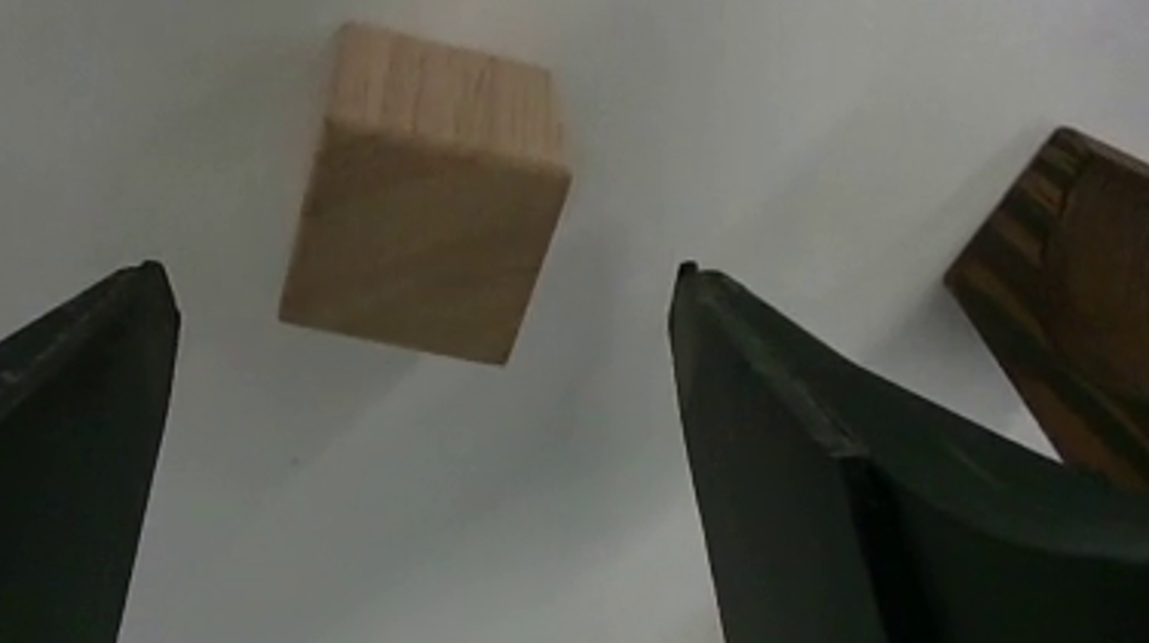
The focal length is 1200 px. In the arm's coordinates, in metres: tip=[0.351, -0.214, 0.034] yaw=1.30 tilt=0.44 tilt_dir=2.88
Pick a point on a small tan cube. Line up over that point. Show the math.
Small tan cube: pixel (427, 191)
Where the gripper would land: (416, 297)
Gap right in the image ≈ 0.002 m
Gap up in the image ≈ 0.015 m
Image right, in the arm's axes = (cos(yaw), sin(yaw)) = (cos(1.30), sin(1.30)) = (0.267, 0.964)
Image up, in the arm's axes = (-sin(yaw), cos(yaw)) = (-0.964, 0.267)
Move = gap right × image right + gap up × image up = 0.002 × (0.267, 0.964) + 0.015 × (-0.964, 0.267) = (-0.014, 0.006) m
Goal = tip + move = (0.351, -0.214) + (-0.014, 0.006) = (0.337, -0.208) m
Length of the move = √((-0.014)² + 0.006²) = 0.015 m
Lined up before the move (within 0.02 m)? 0.015 < 0.02, so yes
